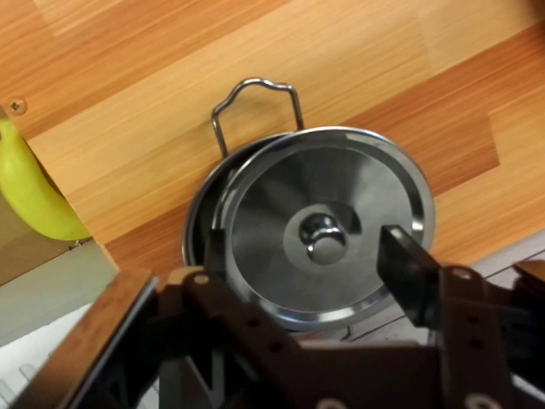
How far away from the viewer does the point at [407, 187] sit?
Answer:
about 18cm
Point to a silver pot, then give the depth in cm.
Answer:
[200, 221], 18cm
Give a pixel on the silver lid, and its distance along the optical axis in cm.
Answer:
[265, 187], 17cm
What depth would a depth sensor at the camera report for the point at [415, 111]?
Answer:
about 21cm
